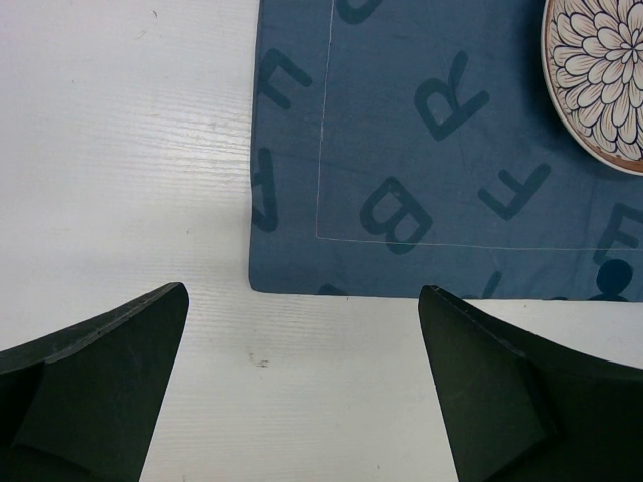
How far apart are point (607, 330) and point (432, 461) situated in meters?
0.201

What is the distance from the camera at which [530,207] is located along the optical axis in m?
0.326

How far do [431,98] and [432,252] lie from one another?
4.75 inches

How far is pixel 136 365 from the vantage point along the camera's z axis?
0.355 ft

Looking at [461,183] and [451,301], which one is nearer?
[451,301]

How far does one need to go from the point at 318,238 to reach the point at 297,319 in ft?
0.221

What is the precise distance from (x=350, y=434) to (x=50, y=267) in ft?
0.886

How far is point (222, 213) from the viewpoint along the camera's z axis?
11.56 inches

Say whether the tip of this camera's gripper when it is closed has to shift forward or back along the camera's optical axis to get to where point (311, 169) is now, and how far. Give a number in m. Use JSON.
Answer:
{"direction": "forward", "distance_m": 0.148}

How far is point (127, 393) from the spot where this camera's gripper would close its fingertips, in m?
0.068

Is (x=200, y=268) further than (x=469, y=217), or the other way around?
(x=469, y=217)

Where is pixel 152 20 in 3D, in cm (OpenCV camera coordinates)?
(-11.4, -15.7, 26.8)

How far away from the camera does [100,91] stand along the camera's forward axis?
0.270 meters

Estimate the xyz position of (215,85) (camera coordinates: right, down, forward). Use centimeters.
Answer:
(-7.3, -11.6, 28.0)

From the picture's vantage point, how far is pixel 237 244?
298mm

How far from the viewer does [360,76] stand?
293 mm

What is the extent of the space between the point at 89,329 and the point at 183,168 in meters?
0.208

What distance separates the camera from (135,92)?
273 millimetres

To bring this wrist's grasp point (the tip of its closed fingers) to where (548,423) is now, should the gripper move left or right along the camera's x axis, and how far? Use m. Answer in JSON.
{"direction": "right", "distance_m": 0.045}

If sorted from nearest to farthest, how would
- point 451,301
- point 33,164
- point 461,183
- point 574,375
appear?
point 574,375, point 451,301, point 33,164, point 461,183

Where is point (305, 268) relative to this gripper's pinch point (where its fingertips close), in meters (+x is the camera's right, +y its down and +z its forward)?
(-0.004, 0.000, 0.158)

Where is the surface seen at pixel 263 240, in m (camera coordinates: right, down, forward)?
(-0.041, -0.005, 0.299)

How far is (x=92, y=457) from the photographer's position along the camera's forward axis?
0.289 ft

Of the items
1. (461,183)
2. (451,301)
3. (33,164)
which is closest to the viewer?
(451,301)

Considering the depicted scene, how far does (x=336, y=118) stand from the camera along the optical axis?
294 millimetres

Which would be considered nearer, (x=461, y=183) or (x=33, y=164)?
(x=33, y=164)

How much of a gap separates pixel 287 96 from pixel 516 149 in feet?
0.621
